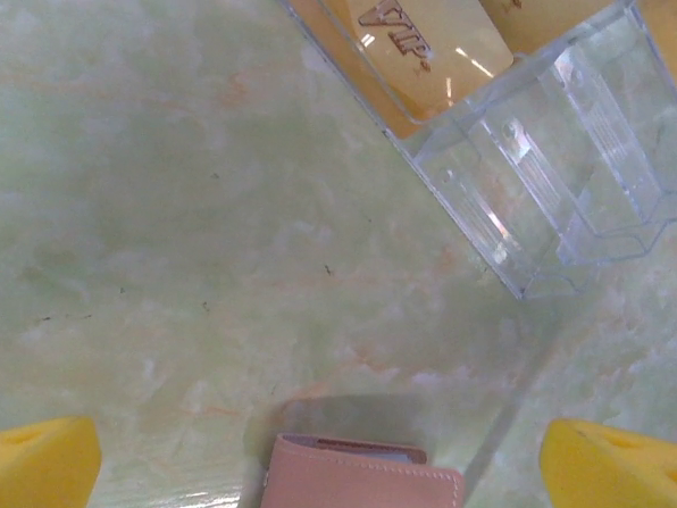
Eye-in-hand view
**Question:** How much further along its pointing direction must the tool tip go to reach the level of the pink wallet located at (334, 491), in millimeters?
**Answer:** 34 millimeters

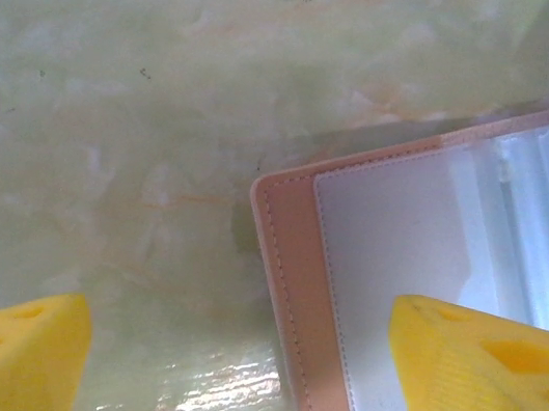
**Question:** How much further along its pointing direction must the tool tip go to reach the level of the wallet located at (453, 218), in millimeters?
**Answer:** 33 millimeters

